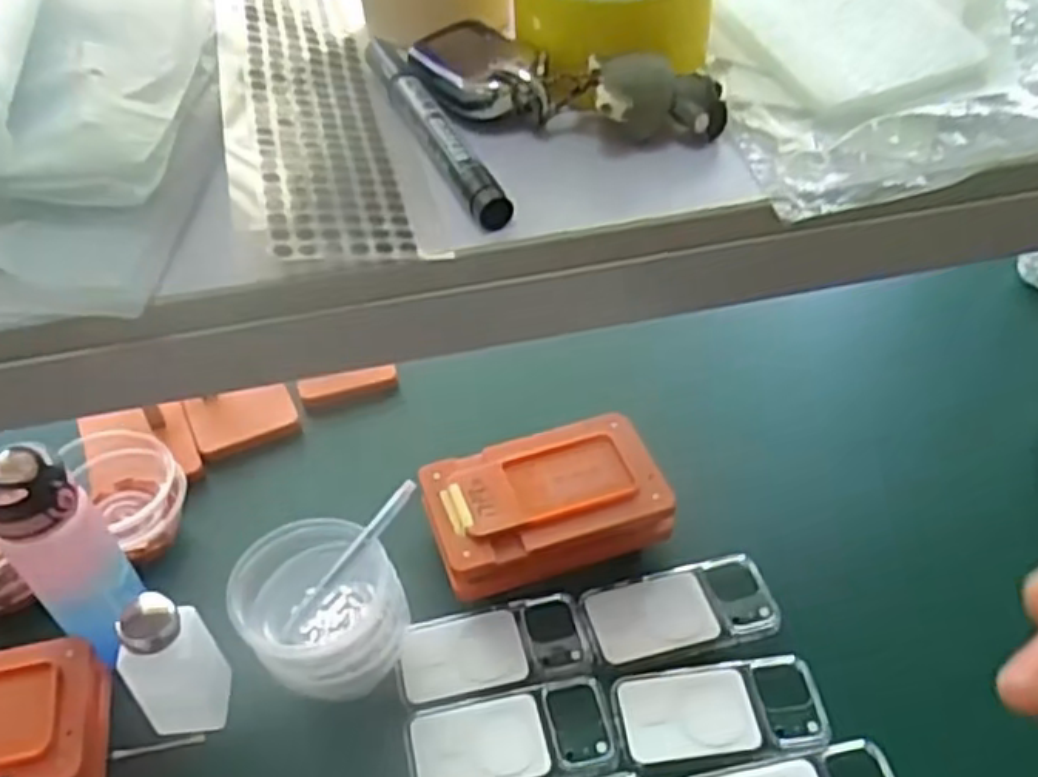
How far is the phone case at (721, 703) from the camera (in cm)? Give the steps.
Edge pixels: (618, 723), (820, 698)
Actual size parallel to the image plane ≈ 15.1 cm
Apparent size = √((820 - 618)² + (723 - 698)²) = 204 px
Focal length ≈ 930 px
Distance = focal length · actual size / apparent size = 930 · 15.1 / 204 = 68.8 cm
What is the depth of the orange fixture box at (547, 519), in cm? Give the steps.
Edge pixels: (434, 542), (661, 470)
Actual size parallel to the image plane ≈ 20.0 cm
Apparent size = √((661 - 434)² + (542 - 470)²) = 238 px
Distance = focal length · actual size / apparent size = 930 · 20.0 / 238 = 78.2 cm
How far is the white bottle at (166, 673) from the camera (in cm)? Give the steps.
Edge pixels: (140, 595), (221, 730)
Actual size parallel to the image plane ≈ 11.5 cm
Apparent size = √((221 - 140)² + (730 - 595)²) = 157 px
Distance = focal length · actual size / apparent size = 930 · 11.5 / 157 = 68.1 cm
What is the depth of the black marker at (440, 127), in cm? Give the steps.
Edge pixels: (369, 41), (505, 227)
Actual size parallel to the image plane ≈ 9.2 cm
Apparent size = √((505 - 369)² + (227 - 41)²) = 230 px
Distance = focal length · actual size / apparent size = 930 · 9.2 / 230 = 37.2 cm
